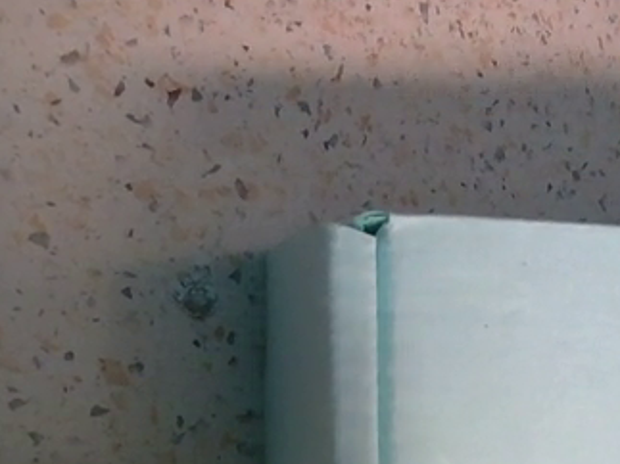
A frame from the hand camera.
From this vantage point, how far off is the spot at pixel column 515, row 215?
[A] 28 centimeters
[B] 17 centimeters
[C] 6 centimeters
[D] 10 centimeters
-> [B] 17 centimeters
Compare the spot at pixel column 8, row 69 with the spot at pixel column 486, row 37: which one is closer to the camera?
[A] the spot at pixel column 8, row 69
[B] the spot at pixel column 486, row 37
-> [A] the spot at pixel column 8, row 69
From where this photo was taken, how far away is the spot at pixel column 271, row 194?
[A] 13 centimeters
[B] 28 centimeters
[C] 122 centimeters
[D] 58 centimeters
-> [A] 13 centimeters
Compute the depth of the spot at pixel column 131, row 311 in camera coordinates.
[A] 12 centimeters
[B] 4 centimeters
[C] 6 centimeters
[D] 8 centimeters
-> [A] 12 centimeters
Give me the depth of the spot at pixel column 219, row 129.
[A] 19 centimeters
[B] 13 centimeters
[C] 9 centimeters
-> [B] 13 centimeters
